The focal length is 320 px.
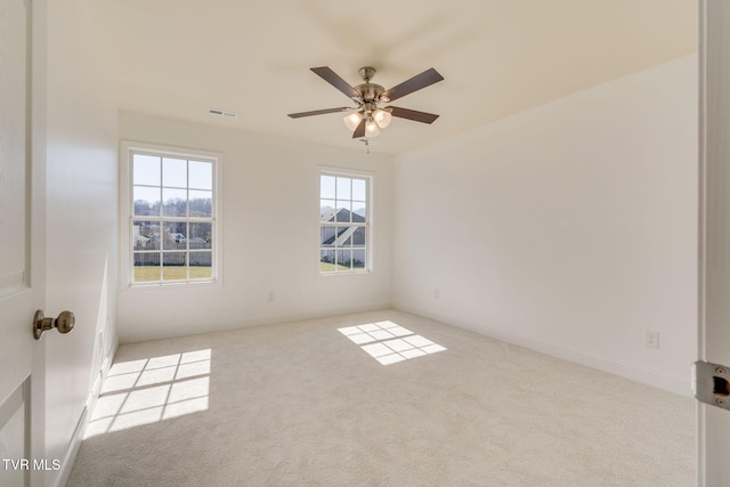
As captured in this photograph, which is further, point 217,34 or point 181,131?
point 181,131

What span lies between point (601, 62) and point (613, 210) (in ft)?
3.98

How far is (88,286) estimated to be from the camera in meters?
2.04

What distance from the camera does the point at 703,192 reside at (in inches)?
19.5

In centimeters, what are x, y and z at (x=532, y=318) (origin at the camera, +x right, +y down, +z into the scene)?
(177, 80, 343)

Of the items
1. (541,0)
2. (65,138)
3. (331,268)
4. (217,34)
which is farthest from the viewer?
(331,268)

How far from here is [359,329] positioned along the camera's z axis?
4.15 meters

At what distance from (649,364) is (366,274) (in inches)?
136

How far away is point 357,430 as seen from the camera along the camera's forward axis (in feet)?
6.60

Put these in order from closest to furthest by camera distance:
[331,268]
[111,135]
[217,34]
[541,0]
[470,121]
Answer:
1. [541,0]
2. [217,34]
3. [111,135]
4. [470,121]
5. [331,268]

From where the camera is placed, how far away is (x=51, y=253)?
1.38 meters

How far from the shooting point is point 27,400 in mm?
819

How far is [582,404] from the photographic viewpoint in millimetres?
2324

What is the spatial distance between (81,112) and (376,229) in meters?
3.90

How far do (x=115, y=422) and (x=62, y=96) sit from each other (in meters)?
1.92

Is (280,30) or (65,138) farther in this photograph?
(280,30)

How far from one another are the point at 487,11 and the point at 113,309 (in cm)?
401

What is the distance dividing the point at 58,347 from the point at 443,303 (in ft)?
12.8

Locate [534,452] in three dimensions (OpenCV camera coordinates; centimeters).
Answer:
(95, 117, 181)

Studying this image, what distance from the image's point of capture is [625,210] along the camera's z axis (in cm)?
276

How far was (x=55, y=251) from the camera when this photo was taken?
56.1 inches

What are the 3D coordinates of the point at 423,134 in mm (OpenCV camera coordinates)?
(772, -1439, 4258)

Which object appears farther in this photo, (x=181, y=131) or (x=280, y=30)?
(x=181, y=131)
